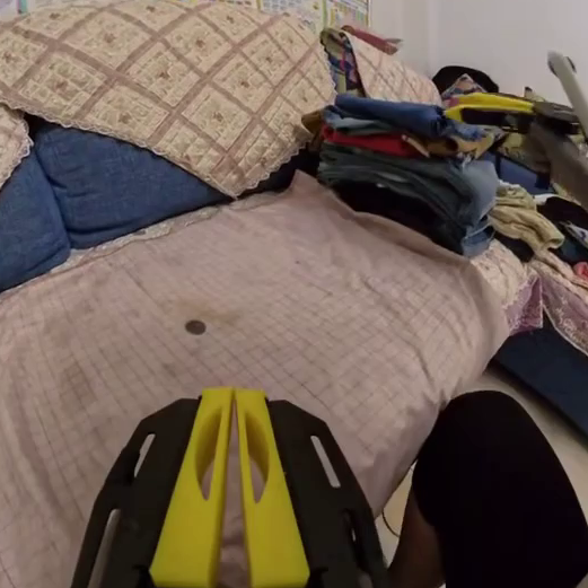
what's the real distance the spot at pixel (249,175) to the spot at pixel (155,350)
No need to be exact.
=> 64 cm
How do the spot at pixel (436,326) and the spot at pixel (111,552) compare, which is closer to the camera?
=> The spot at pixel (111,552)
What is the true 3D distance from the spot at pixel (488,316) to the spot at pixel (436,326)? No need to be exact.
=> 21 cm
Using depth, how far is the spot at pixel (37,371) from the spot at pixel (481,303)? No need to be exact.
=> 86 cm
How far from the camera would you say the spot at pixel (37,371) is? No need to be exact.
=> 35 cm
I need the depth offset of the spot at pixel (488,316) relative to the spot at pixel (155,350), please. No need to be exact.
=> 25 cm
